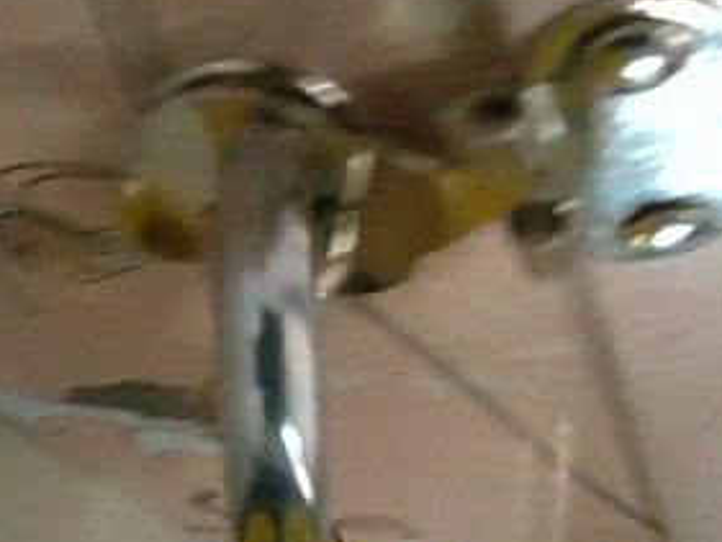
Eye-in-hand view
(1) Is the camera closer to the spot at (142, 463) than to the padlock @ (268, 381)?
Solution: no
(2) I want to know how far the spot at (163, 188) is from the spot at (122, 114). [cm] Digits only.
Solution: 0.7
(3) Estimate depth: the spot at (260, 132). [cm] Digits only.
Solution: 6.1
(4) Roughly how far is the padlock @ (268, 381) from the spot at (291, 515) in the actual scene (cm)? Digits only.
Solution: 0.8
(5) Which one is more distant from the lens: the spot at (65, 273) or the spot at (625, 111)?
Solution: spot at (65, 273)
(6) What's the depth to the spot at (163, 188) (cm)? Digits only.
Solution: 6.9
